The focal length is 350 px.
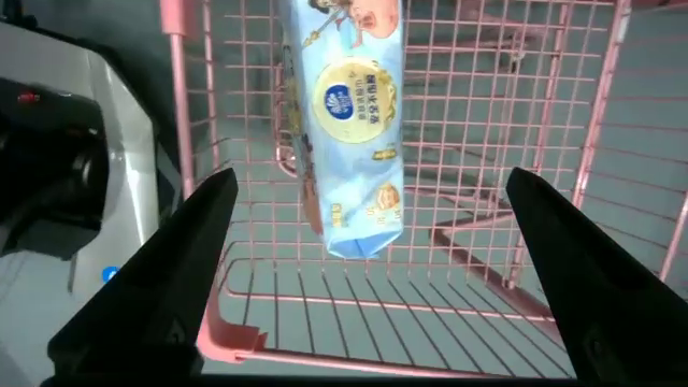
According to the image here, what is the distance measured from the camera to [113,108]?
0.673 metres

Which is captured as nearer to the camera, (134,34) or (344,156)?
(344,156)

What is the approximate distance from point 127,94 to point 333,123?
615mm

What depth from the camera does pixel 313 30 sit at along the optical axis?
228 millimetres

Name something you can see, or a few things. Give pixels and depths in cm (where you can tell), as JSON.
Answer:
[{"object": "blue printed tissue pack", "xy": [344, 119], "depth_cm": 24.1}, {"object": "cart", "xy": [226, 332]}]

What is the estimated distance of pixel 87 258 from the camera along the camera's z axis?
30.12 inches

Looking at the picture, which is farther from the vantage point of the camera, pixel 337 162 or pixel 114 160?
pixel 114 160

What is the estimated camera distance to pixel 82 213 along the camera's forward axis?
74.4 centimetres

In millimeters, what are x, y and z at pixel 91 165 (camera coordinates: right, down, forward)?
(-522, -66, 730)

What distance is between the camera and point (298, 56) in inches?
9.19

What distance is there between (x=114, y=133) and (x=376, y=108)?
66.6 centimetres

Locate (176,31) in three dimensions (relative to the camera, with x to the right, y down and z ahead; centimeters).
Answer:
(-10.0, -10.1, 21.2)

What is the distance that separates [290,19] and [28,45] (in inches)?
27.94

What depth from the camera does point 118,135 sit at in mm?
705

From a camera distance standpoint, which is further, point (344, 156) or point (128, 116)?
point (128, 116)

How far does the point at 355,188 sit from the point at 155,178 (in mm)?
651

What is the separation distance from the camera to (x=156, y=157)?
0.751m

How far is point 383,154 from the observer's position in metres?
0.251
